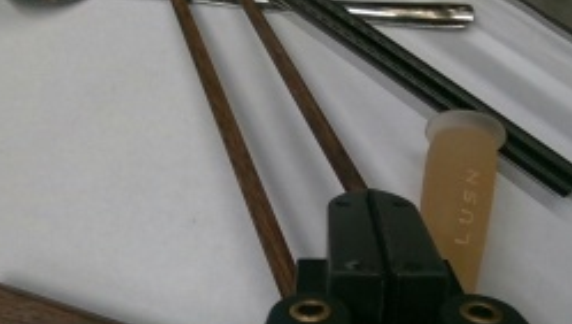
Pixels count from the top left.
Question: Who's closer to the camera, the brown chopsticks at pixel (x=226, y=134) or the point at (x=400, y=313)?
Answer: The point at (x=400, y=313).

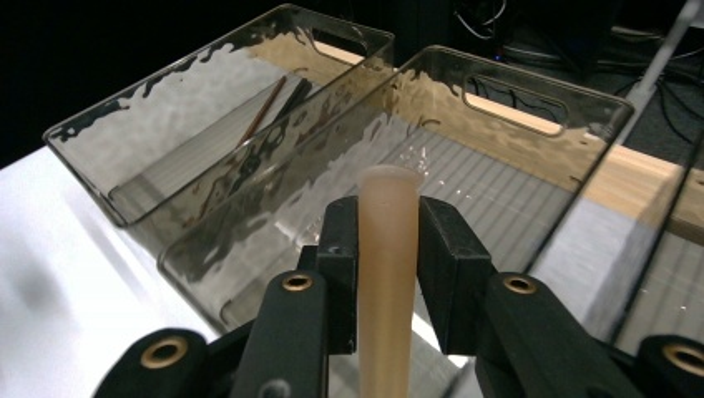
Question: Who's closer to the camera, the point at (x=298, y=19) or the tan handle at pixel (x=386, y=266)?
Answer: The tan handle at pixel (x=386, y=266).

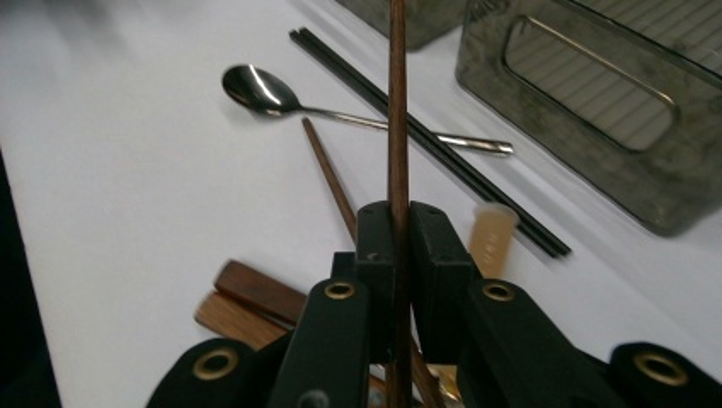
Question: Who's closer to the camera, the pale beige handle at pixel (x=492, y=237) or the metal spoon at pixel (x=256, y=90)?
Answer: The pale beige handle.

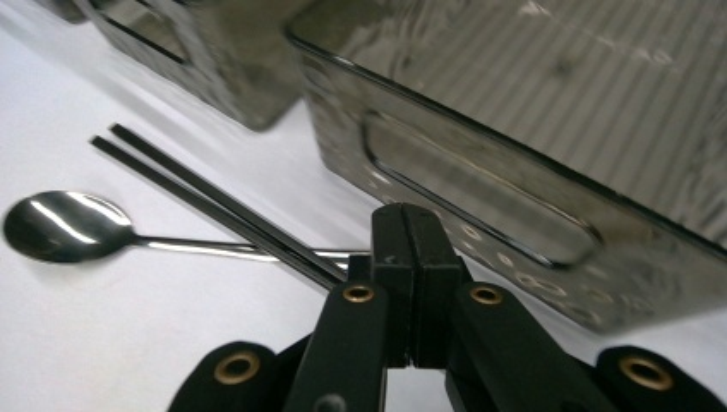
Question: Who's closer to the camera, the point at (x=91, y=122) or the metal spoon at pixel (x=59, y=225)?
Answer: The metal spoon at pixel (x=59, y=225).

